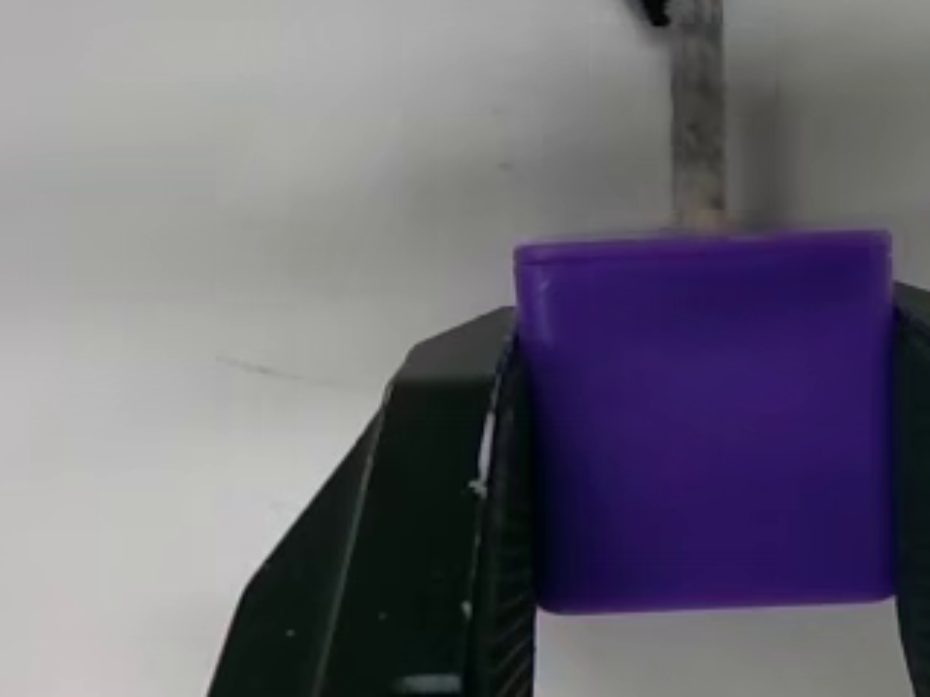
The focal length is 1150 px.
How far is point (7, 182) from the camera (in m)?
0.112
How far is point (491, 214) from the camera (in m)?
0.112
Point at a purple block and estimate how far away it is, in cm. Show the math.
Position in the image: (706, 418)
Endpoints: (703, 238), (716, 608)
Apparent size = √((716 − 703)² + (608 − 238)²) = 370 px
Real size ≈ 2.8 cm
Depth = focal length × real size / apparent size = 1150 × 2.8 / 370 = 8.7 cm
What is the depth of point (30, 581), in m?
0.112
